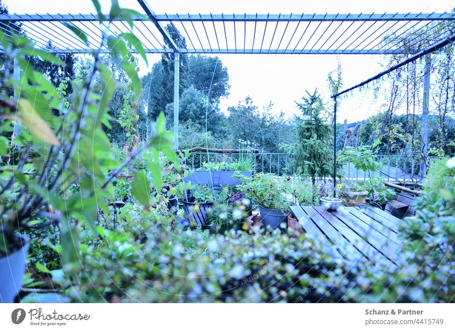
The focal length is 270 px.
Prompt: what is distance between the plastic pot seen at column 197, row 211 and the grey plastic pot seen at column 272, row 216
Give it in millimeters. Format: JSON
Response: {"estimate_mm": 779}

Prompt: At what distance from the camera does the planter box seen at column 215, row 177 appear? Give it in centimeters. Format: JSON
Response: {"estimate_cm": 319.7}

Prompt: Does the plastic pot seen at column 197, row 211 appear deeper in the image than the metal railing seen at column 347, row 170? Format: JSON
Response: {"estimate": false}

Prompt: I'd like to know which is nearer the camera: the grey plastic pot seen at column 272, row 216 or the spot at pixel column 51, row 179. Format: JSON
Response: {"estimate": "spot at pixel column 51, row 179"}

